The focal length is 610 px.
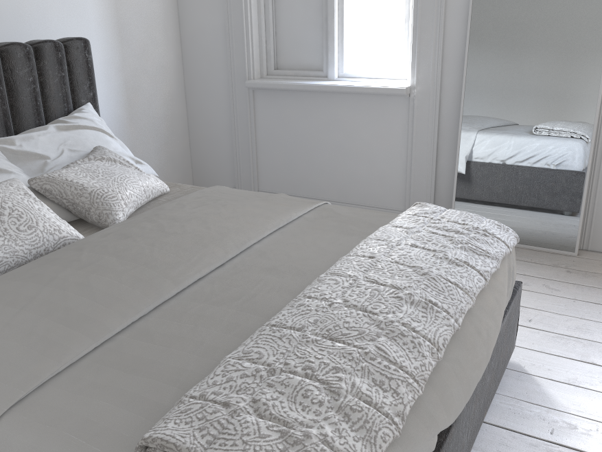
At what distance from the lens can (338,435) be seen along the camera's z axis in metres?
1.07

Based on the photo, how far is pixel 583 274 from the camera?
3001 millimetres

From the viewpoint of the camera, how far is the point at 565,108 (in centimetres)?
307

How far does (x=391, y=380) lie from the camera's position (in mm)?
1219

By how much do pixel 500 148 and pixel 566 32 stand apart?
2.08 ft

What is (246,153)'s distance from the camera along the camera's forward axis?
13.7 ft

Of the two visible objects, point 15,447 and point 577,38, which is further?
point 577,38

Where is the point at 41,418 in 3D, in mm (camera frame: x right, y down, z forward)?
(-512, 380, 1186)

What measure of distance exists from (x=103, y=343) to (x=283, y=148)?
2.74 metres

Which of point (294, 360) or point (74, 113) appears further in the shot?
point (74, 113)

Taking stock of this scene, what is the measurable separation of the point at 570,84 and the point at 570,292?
3.35ft

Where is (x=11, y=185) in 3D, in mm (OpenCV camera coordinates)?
(-977, -136, 2027)

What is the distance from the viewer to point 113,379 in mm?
1291

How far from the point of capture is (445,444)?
144cm

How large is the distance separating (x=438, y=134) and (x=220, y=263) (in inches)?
80.9

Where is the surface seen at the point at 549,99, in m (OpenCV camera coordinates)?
(1.25, -0.64, 3.09)

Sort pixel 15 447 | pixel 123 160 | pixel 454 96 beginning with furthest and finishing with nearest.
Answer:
pixel 454 96 → pixel 123 160 → pixel 15 447

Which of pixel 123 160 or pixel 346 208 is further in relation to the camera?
pixel 123 160

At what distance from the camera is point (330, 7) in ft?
12.0

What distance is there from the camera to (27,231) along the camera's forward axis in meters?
1.90

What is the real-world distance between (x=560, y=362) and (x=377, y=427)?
1452mm

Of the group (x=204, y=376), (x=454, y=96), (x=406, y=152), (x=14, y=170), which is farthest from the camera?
(x=406, y=152)

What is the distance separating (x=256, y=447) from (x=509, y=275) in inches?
47.7
